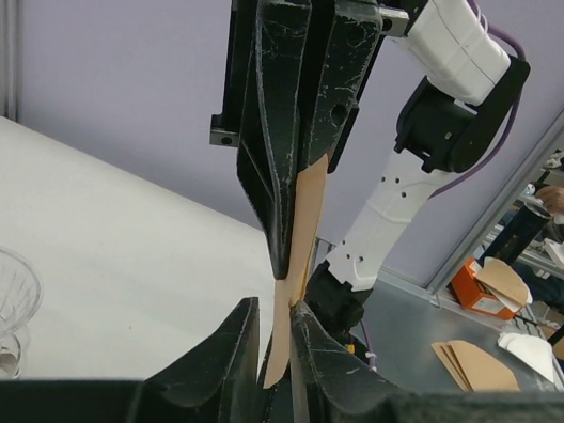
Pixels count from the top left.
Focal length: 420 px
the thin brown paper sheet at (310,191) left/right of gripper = Right.
